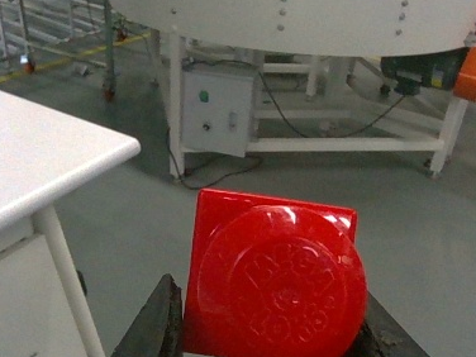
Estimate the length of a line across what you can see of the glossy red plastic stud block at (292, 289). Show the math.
Real size ≈ 2.9 cm
Edges: (190, 276), (365, 299)
Apparent size = sqrt((365 - 190)^2 + (299 - 276)^2) = 177 px
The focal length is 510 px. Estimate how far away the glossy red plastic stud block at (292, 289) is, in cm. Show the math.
Distance = focal length * real size / apparent size = 510 * 2.9 / 177 = 8.4 cm
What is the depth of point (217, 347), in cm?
8.1
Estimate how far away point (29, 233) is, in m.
0.810
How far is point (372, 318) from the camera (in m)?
0.084
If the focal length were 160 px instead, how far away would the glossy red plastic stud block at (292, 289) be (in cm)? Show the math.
Distance = focal length * real size / apparent size = 160 * 2.9 / 177 = 2.6 cm
